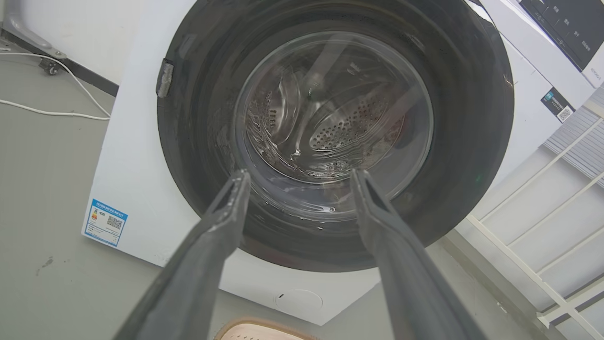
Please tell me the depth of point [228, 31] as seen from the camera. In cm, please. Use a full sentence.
The z-distance from the camera to point [228, 31] is 31.8 cm.
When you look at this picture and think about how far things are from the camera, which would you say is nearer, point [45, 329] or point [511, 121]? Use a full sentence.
In this photo, of point [45, 329] and point [511, 121], the one closer to the camera is point [511, 121].
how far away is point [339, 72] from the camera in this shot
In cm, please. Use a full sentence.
The camera is separated from point [339, 72] by 39.0 cm.
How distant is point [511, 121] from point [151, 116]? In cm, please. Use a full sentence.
The distance from point [151, 116] to point [511, 121] is 52.0 cm.
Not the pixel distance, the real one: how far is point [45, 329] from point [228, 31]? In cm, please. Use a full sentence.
Point [228, 31] lies at a distance from point [45, 329] of about 56.8 cm.
